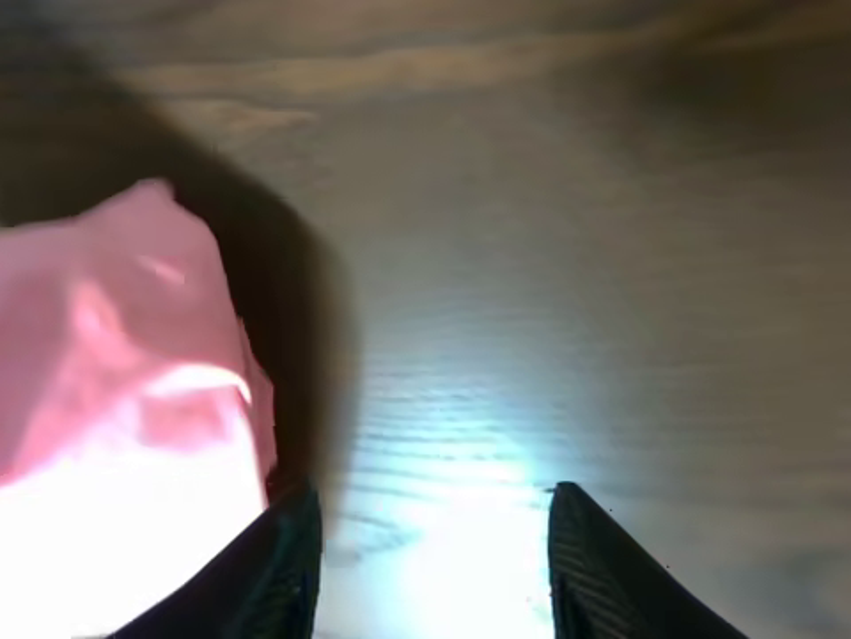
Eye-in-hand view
Quick one: is the pink fabric at 75,428 leftward of the tool tip? Answer yes or no.
Yes
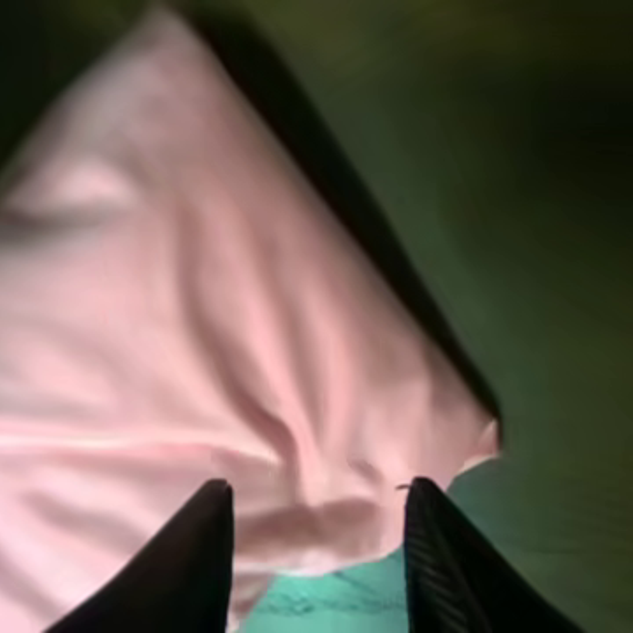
Quick one: is the pink fabric at 157,340 leftward of the tool tip? Answer yes or no.
Yes
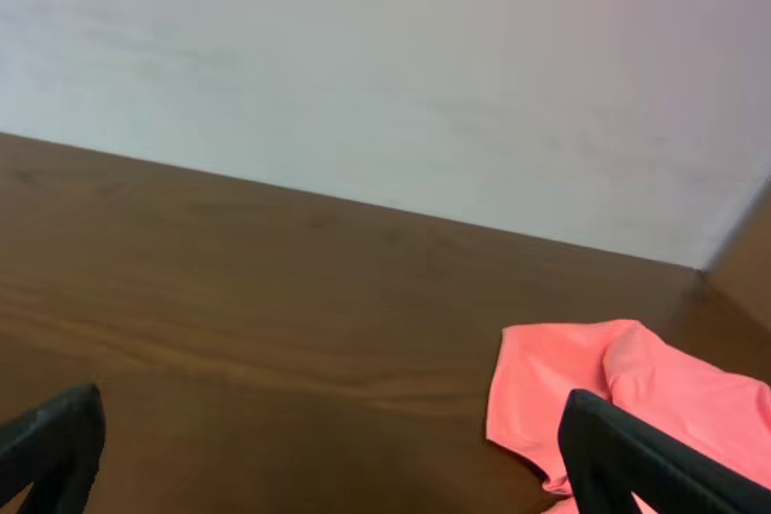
Quick one: is the pink cloth at 708,406 leftward of the tool tip? Answer yes or no.
No
